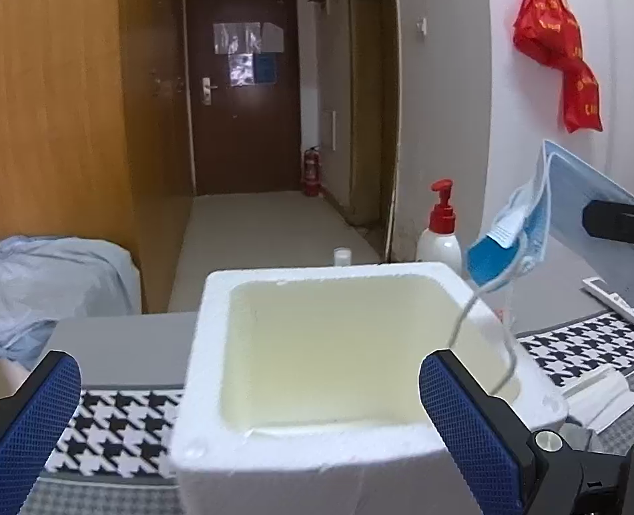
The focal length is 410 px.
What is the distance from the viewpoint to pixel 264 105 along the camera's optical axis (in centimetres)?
364.2

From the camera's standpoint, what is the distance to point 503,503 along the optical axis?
68mm

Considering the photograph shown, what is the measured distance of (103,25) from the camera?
1.030m

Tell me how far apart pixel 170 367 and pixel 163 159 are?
5.893 feet

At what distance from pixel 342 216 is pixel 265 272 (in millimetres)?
3027

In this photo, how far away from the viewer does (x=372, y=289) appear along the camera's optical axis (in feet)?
0.966

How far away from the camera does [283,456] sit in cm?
14.2

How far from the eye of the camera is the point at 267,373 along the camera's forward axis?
1.017 feet

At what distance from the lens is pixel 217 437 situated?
0.149 meters

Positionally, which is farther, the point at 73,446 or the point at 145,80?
the point at 145,80

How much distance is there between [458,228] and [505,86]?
61.9 centimetres

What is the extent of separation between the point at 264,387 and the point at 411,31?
1971 mm

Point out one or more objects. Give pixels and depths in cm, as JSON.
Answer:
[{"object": "white foam box", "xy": [312, 476], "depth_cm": 14.0}]

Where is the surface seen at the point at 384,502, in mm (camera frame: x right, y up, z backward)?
(34, -107, -156)

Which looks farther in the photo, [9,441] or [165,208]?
[165,208]

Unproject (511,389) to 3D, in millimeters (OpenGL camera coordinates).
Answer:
(101, -67, -186)

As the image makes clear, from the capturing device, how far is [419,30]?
170.5 centimetres

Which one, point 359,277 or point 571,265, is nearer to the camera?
point 359,277
